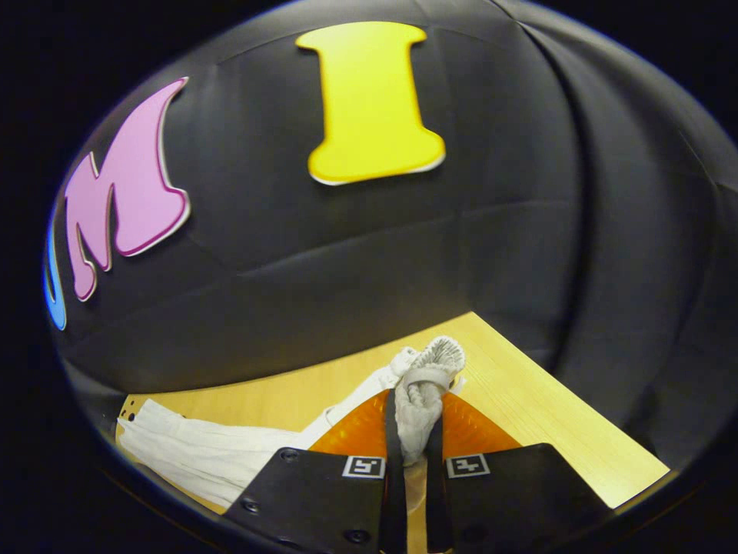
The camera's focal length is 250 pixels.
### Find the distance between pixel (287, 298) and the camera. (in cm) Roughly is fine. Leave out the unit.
35

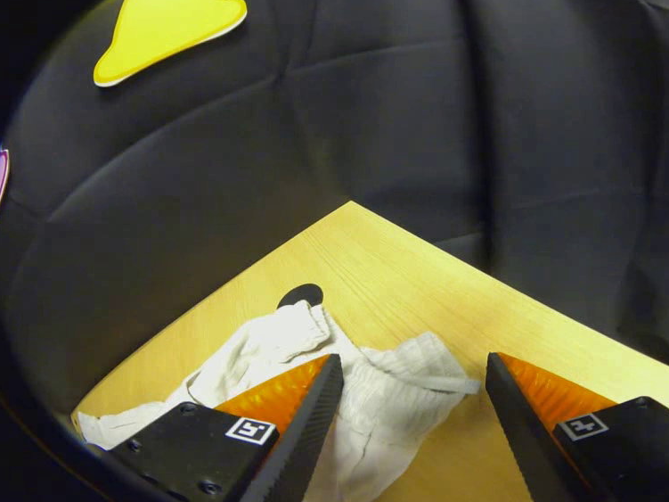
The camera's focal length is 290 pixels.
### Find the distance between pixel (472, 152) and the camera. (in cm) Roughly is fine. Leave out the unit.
40

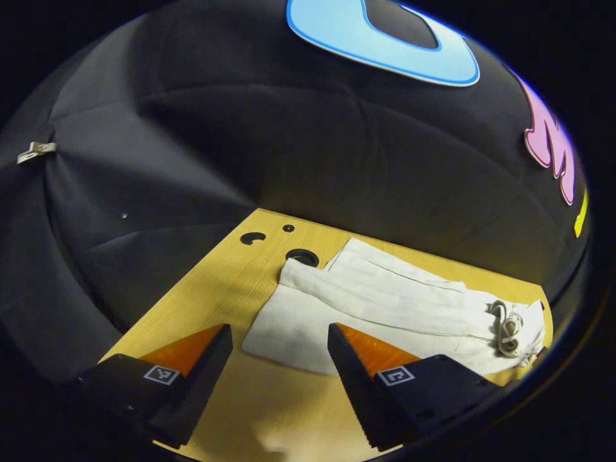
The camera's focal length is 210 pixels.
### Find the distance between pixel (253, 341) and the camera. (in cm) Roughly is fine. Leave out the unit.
19

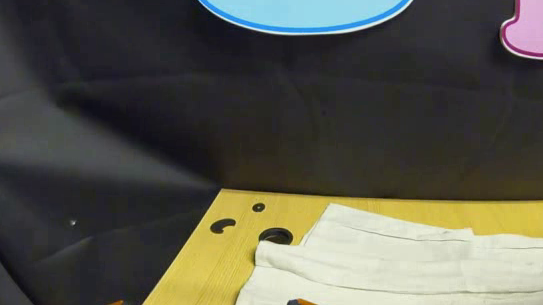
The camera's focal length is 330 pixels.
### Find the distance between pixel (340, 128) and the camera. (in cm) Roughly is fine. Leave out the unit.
48

